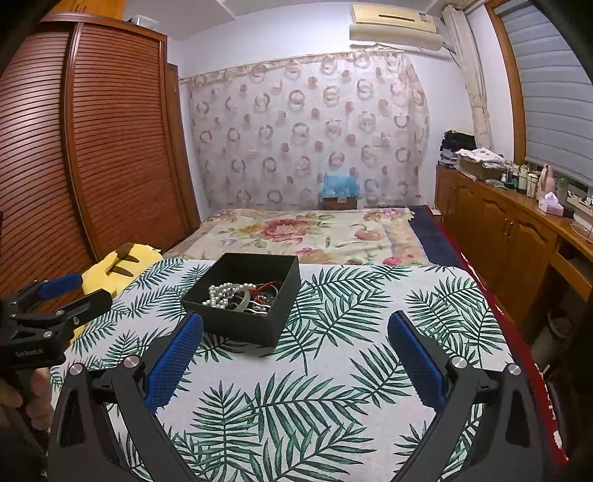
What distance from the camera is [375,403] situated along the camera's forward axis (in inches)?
6.97

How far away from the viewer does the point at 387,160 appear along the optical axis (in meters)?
1.855

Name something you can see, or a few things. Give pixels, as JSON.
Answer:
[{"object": "pearl string", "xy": [226, 293]}]

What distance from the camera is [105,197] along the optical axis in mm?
726

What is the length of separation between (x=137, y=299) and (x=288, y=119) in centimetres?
197.1

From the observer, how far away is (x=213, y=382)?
21.7 cm

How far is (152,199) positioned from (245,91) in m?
1.430

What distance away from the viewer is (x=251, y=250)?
109.1 cm

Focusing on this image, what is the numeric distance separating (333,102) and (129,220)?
72.17 inches

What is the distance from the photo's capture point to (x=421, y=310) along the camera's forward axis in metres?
0.274

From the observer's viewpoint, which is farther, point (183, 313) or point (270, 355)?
point (183, 313)

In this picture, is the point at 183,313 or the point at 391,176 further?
the point at 391,176

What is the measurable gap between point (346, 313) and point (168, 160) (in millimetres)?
1355

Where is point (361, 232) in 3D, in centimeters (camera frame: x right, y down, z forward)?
(34.6, -9.2, 116.0)

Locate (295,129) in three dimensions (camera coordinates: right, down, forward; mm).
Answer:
(6, -1095, 1880)

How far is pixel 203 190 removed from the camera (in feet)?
7.422

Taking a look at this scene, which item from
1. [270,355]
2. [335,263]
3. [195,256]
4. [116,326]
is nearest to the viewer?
[270,355]

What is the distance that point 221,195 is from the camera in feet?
7.413
